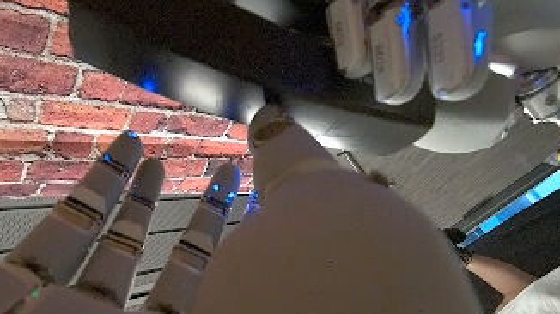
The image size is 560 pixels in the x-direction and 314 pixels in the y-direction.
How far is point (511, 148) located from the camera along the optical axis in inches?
75.05

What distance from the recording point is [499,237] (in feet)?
6.20

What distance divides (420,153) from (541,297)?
984 millimetres

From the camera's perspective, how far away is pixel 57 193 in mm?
776

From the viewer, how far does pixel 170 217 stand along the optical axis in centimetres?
195.8

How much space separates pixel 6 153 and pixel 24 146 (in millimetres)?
36

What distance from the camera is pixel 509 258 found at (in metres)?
1.86

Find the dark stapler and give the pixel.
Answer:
[186,4]

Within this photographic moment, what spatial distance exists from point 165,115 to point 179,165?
0.18 meters

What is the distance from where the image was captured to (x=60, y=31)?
0.57 metres

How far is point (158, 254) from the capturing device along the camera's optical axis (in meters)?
1.77

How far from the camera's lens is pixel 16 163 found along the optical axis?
2.142 ft

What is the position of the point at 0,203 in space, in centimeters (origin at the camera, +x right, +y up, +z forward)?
(-115.1, -16.3, 137.0)

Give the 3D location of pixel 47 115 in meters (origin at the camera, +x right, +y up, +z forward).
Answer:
(-0.427, 0.075, 0.648)
